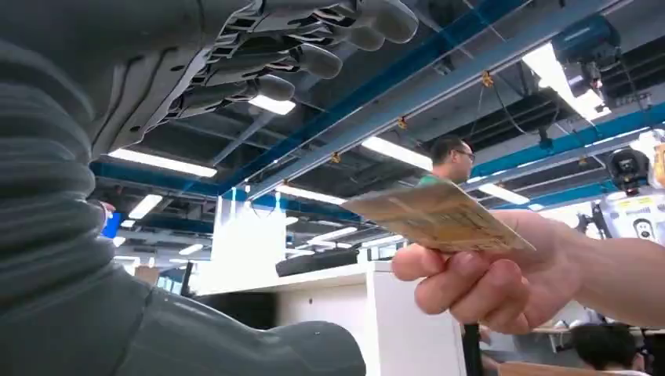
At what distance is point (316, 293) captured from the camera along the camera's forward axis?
84.9 centimetres
